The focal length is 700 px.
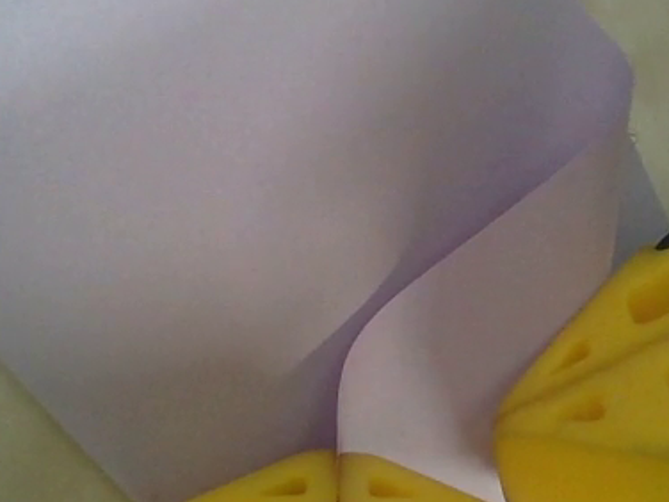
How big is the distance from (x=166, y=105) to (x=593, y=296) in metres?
0.065

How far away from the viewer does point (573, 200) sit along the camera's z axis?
113 mm

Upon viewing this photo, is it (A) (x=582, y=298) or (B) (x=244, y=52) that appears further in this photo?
(A) (x=582, y=298)

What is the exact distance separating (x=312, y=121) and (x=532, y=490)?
2.13 inches

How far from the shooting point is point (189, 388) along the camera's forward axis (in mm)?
86

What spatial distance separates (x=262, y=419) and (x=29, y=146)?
44 mm

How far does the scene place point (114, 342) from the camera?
81mm

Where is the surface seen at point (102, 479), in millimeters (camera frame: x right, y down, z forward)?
(-27, 26, 81)

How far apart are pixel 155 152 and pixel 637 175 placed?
87 mm

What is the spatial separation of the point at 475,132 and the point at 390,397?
41mm

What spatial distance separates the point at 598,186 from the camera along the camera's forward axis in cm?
11.6

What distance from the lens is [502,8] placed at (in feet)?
0.350

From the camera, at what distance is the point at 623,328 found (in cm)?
8.9

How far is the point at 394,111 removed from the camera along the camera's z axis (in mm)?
98

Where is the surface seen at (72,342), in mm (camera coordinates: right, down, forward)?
(-29, 10, 78)

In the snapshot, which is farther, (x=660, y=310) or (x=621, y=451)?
(x=660, y=310)

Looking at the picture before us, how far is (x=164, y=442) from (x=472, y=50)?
0.230 ft

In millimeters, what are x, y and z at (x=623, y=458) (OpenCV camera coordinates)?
(29, 21, 70)

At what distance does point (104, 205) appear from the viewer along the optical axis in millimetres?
79

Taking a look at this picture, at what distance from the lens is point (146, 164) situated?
8.1cm
